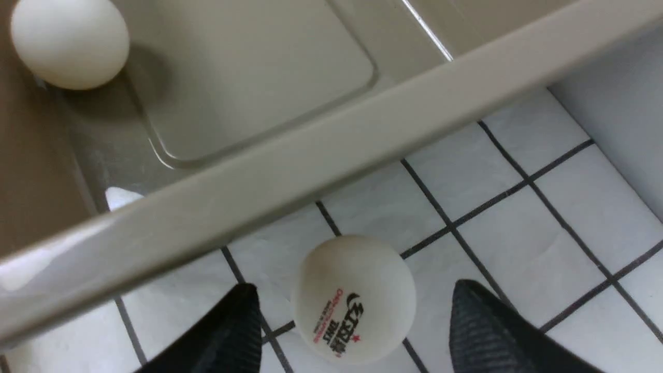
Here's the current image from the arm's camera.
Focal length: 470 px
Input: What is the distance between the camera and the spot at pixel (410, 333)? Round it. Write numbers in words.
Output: Sixteen centimetres.
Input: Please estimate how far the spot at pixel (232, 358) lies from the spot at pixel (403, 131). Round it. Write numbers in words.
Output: Six centimetres.
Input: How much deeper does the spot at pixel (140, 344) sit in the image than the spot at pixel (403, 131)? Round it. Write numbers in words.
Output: Seven centimetres.
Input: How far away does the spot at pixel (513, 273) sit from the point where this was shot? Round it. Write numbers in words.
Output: Seventeen centimetres.
